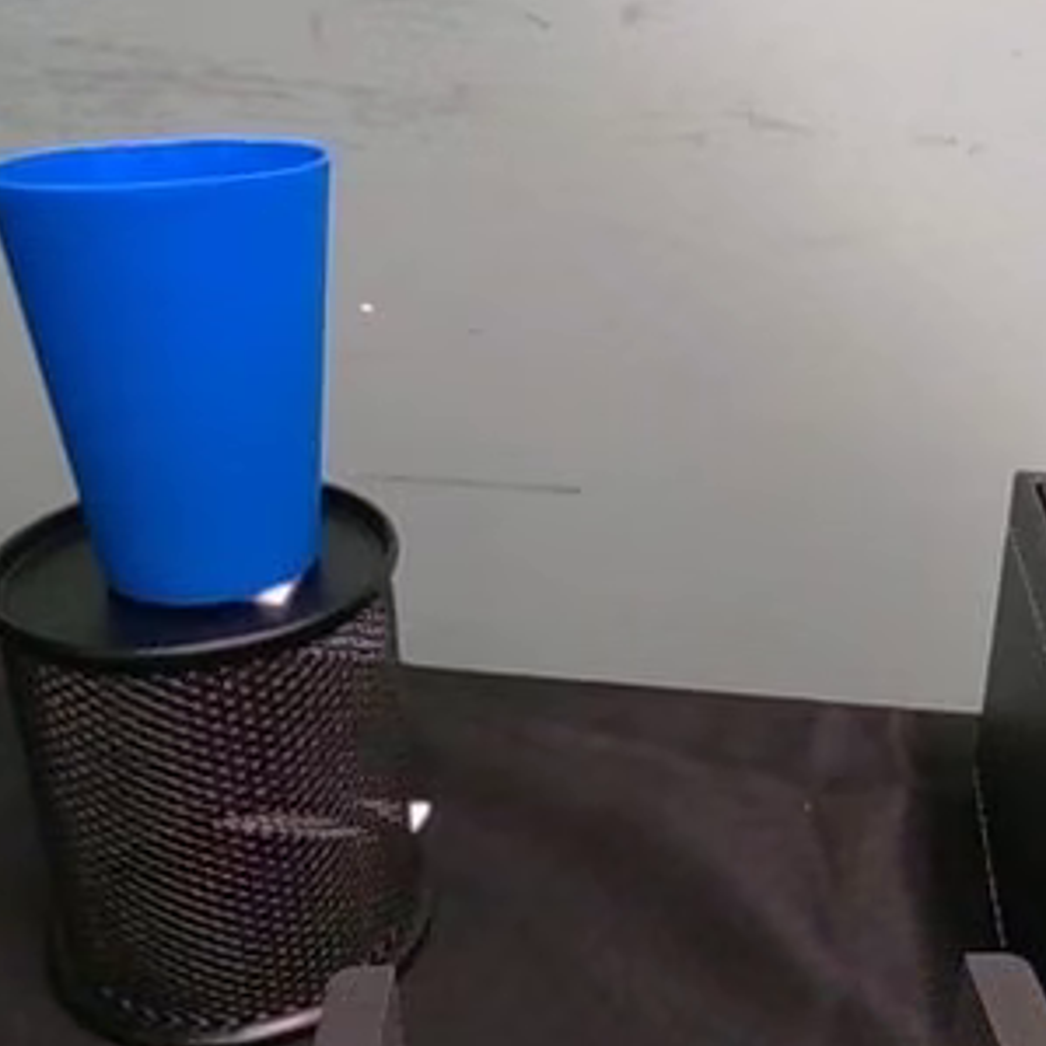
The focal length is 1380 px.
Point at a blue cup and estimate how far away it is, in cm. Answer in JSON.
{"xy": [166, 264], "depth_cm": 23.0}
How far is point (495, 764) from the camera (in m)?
0.38
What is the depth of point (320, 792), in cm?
27.0
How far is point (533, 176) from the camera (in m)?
0.63
